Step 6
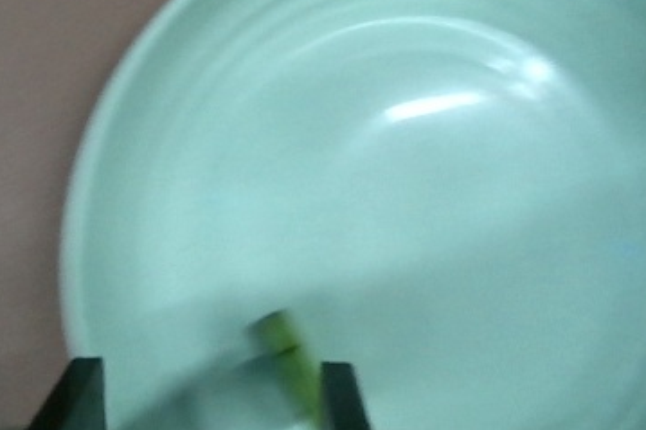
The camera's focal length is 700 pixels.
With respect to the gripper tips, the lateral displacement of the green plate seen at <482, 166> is three inches right.
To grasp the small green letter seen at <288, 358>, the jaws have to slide right.
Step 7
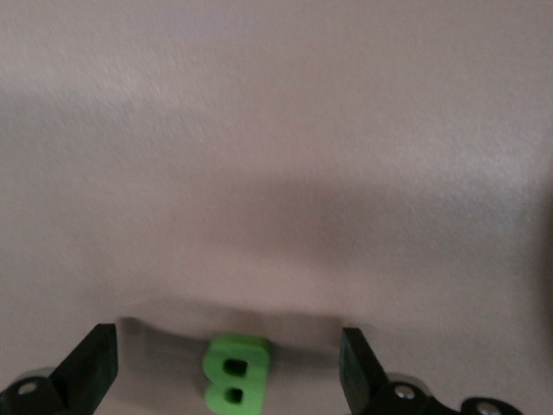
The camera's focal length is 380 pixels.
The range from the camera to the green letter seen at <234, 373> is six inches.
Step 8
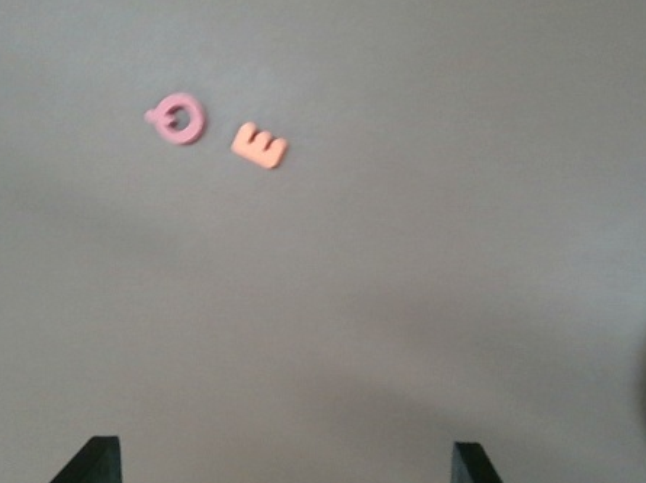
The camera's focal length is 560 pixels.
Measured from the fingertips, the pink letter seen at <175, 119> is eleven inches away.
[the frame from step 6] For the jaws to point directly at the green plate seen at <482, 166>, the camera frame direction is up.
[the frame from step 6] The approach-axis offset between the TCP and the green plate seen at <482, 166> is two inches.
